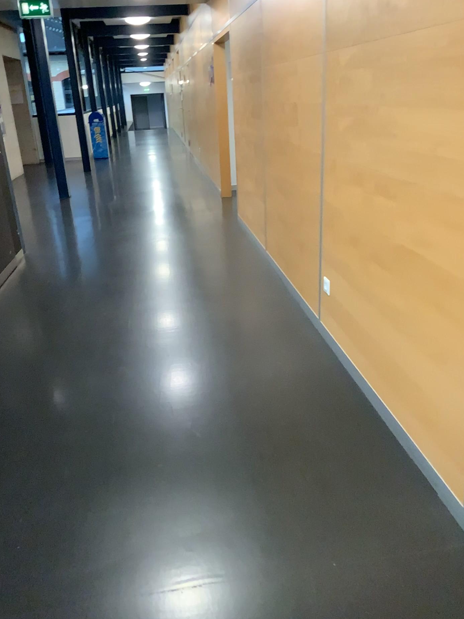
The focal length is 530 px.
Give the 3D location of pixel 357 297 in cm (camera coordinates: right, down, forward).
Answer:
(61, -6, 258)

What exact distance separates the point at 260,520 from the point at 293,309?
1921 mm

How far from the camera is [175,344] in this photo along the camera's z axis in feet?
10.5

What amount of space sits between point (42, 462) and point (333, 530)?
1202mm

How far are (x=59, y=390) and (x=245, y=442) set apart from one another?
107 centimetres

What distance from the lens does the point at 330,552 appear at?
5.68 ft

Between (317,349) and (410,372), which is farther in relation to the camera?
(317,349)

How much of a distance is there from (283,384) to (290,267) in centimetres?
136

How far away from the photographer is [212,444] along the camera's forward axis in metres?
2.29

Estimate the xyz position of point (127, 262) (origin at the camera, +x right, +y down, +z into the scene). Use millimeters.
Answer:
(-938, -426, 4765)

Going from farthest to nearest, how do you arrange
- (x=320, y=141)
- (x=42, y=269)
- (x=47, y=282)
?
(x=42, y=269), (x=47, y=282), (x=320, y=141)

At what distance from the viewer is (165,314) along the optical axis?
11.9ft

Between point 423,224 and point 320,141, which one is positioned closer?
point 423,224

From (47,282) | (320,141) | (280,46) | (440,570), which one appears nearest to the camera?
(440,570)

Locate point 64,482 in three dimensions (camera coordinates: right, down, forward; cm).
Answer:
(-65, 68, 209)

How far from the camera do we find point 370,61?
2136 millimetres

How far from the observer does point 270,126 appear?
13.2 feet

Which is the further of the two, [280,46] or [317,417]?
[280,46]

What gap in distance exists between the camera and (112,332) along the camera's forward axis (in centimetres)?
340

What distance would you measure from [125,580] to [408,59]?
6.42 feet

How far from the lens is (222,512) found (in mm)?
1918

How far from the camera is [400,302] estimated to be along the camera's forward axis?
6.91ft

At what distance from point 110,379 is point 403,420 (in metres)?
1.50
